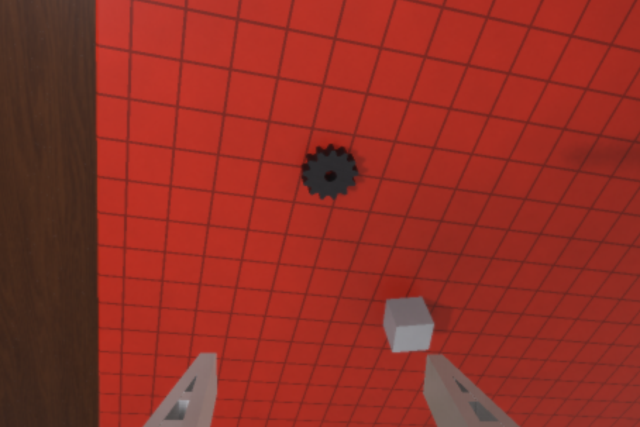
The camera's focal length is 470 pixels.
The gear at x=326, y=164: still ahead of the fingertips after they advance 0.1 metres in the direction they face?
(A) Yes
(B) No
A
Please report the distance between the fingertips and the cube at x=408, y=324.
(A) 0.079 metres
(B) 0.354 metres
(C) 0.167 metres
B
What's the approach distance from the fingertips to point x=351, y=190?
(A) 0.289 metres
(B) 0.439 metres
A
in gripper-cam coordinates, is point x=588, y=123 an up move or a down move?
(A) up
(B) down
A
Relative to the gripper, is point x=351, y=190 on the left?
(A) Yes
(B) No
B
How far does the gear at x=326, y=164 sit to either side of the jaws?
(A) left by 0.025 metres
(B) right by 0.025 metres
B
